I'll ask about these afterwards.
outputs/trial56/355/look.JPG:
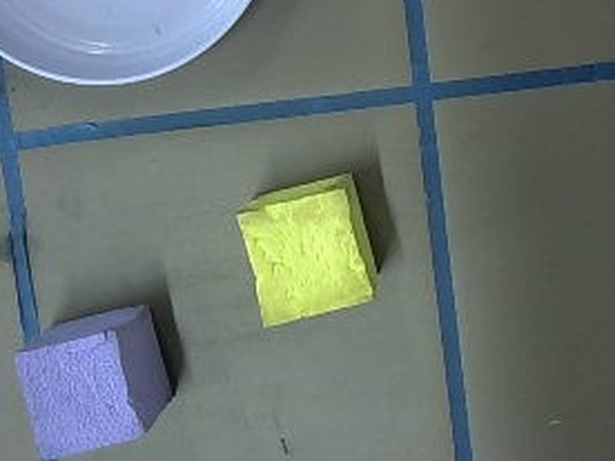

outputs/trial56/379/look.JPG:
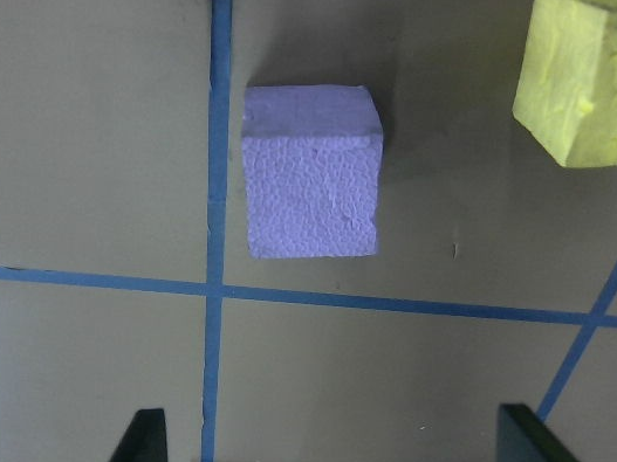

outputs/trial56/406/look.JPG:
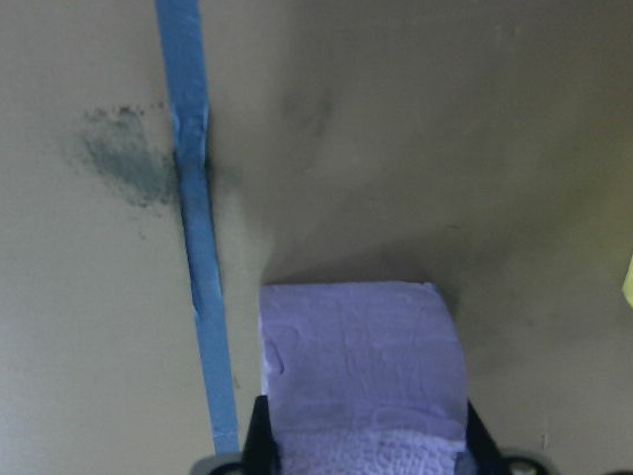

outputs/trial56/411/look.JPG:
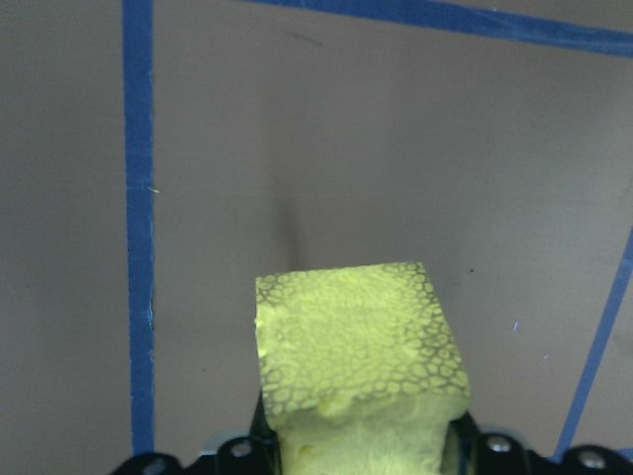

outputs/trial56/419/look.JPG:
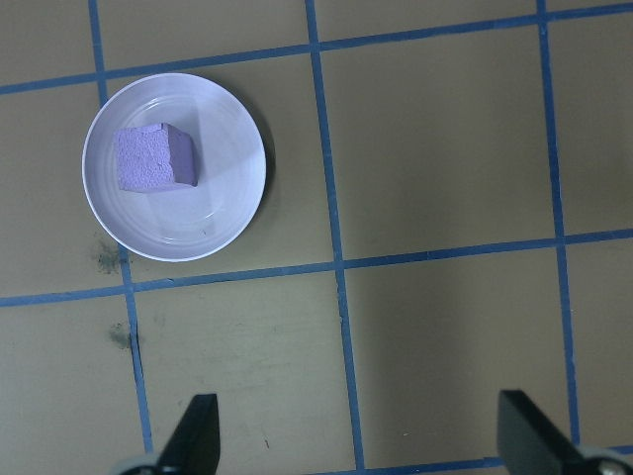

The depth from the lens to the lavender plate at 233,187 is 503mm.
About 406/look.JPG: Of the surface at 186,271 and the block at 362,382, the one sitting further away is the surface at 186,271.
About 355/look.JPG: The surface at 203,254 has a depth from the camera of 605mm.
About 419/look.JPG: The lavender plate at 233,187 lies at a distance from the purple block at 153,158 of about 91mm.
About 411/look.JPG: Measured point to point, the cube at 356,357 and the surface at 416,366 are 17mm apart.
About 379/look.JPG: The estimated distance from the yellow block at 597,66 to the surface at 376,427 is 295mm.
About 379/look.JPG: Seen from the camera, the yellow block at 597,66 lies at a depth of 201mm.
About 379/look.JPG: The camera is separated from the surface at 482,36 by 252mm.
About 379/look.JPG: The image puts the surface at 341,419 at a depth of 399mm.
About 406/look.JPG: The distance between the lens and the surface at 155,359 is 190mm.
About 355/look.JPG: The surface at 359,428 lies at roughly 612mm from the camera.
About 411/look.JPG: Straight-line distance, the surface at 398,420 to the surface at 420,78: 133mm.
